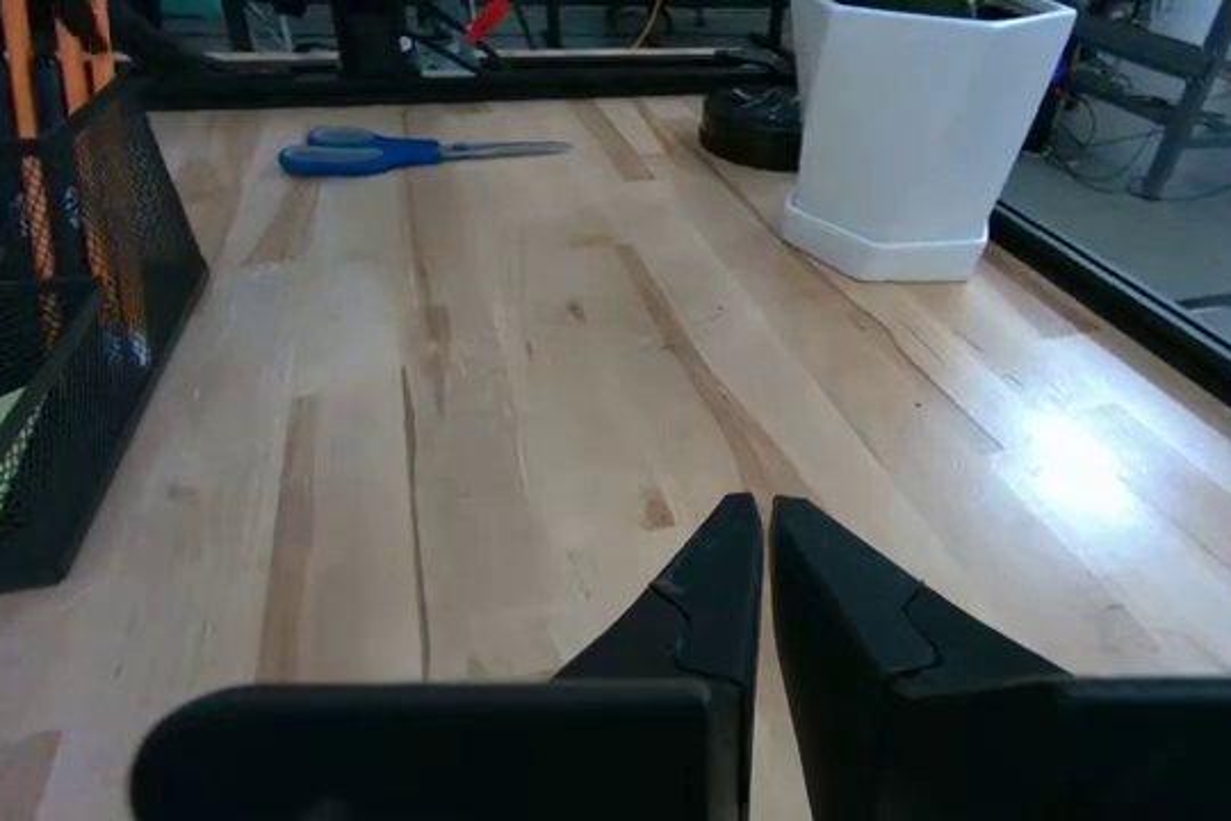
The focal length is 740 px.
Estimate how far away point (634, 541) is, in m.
0.25
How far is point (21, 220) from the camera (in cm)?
26.0
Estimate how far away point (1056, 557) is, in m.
0.26
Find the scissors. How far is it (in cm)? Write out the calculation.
Position in the image: (343, 151)
Endpoints: (281, 150), (564, 150)
Apparent size = 564 - 281 = 283 px
Physical size ≈ 18.9 cm
Distance = focal length · physical size / apparent size = 740 · 18.9 / 283 = 49.4 cm
